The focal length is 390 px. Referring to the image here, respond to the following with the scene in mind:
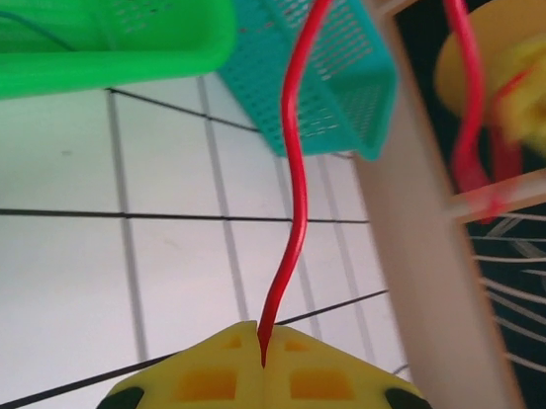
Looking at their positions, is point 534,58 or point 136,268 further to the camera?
point 136,268

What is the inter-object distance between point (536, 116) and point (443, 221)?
43.9 cm

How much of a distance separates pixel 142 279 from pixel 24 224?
0.082 metres

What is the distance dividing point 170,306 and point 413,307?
42.6 cm

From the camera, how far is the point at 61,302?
21.9 centimetres

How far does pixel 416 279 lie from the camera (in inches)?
23.11

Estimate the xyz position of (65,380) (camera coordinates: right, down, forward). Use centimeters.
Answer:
(-11.4, 9.7, 20.9)

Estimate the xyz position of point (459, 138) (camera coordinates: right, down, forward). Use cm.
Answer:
(26.7, -9.4, 56.8)

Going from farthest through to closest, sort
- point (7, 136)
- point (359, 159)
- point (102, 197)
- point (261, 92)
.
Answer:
point (359, 159) > point (261, 92) > point (102, 197) > point (7, 136)

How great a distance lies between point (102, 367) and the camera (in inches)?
8.92

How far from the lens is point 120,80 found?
0.179 meters

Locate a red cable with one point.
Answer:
[297,173]

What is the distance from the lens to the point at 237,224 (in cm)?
35.7

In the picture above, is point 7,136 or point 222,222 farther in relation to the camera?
point 222,222

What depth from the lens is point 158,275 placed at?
276 mm

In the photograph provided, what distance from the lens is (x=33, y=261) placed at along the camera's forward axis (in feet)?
0.702

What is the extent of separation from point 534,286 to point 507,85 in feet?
1.454

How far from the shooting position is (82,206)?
0.808 feet
